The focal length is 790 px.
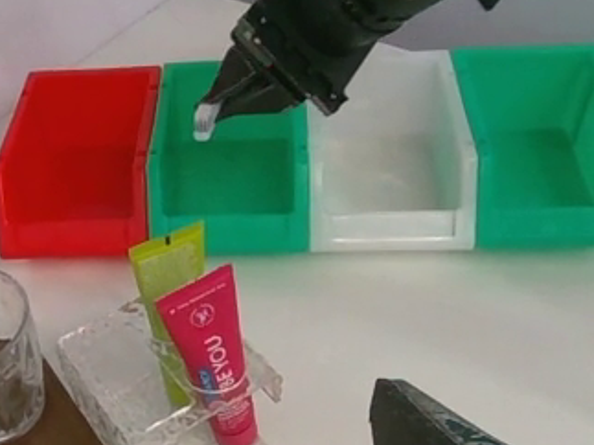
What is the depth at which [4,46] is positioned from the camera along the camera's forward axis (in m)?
0.750

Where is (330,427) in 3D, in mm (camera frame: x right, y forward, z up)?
(20, 520, -136)

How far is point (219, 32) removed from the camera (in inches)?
34.86

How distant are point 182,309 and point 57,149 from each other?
14.10 inches

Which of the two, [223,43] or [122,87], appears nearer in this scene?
[122,87]

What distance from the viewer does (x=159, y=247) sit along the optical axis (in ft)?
1.418

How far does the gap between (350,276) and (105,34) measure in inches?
16.99

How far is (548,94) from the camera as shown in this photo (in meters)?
0.717

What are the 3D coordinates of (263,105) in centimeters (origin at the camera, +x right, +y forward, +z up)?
(-2.3, 51.2, 7.3)

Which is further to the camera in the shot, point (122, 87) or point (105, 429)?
point (122, 87)

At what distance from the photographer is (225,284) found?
0.418m

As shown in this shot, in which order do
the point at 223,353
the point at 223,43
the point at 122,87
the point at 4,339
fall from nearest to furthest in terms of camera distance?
the point at 223,353 < the point at 4,339 < the point at 122,87 < the point at 223,43

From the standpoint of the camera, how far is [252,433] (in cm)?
49.8

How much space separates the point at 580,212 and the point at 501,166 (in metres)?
0.115

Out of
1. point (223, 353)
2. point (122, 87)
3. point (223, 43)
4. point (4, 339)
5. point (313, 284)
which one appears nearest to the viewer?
point (223, 353)

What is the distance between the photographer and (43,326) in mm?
581

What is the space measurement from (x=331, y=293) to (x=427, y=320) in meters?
0.073

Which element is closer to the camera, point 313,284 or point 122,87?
point 313,284

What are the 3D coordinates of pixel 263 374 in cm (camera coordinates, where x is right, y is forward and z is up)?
(-2.1, 46.7, -9.1)

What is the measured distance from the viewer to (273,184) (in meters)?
0.694

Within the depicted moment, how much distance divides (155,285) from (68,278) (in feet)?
0.669

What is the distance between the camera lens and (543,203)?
0.674 m

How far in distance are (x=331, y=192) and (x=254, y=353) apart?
0.248 metres
